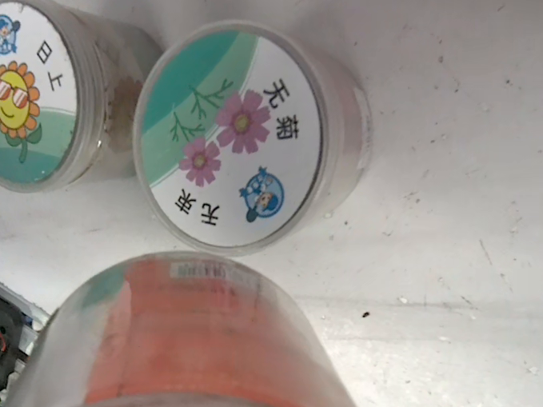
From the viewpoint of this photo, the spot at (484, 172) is 27.3 centimeters away.
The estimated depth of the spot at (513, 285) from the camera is 27.3 centimeters.
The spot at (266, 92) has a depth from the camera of 20.9 centimeters.
